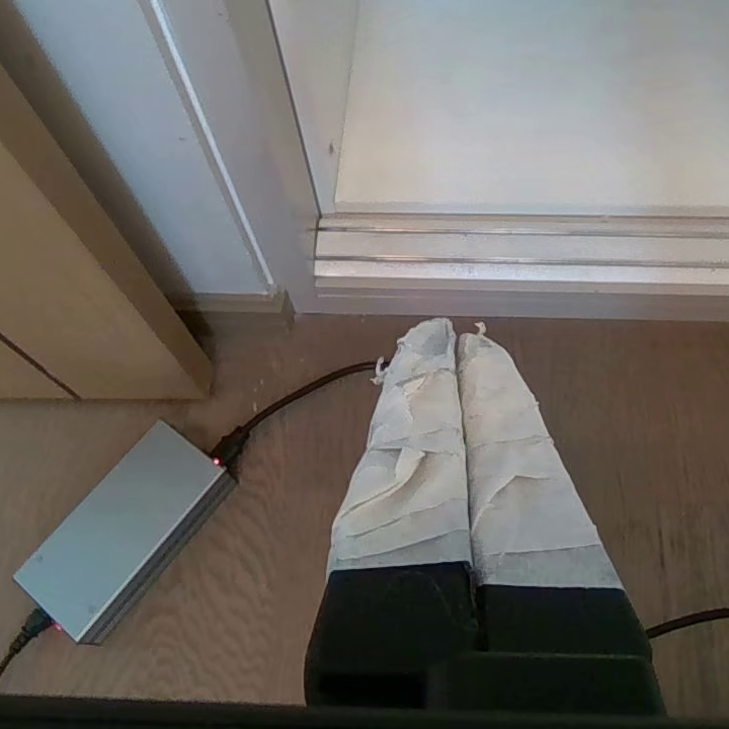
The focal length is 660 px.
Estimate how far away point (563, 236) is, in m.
0.77
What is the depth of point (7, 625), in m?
0.69
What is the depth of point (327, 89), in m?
0.75
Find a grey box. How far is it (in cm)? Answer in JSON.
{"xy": [86, 575], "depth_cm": 65.2}
